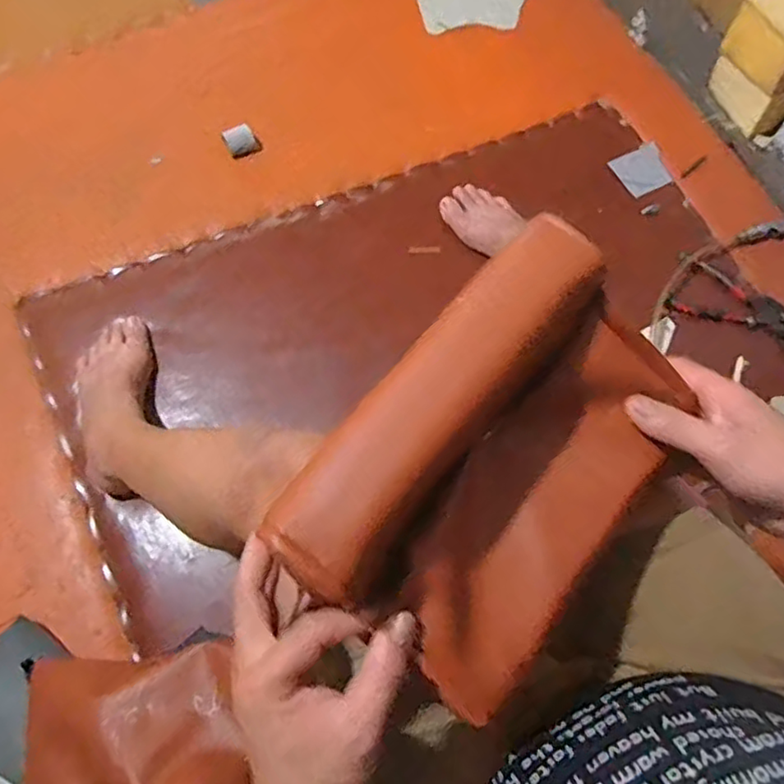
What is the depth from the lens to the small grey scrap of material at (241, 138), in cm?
99.8
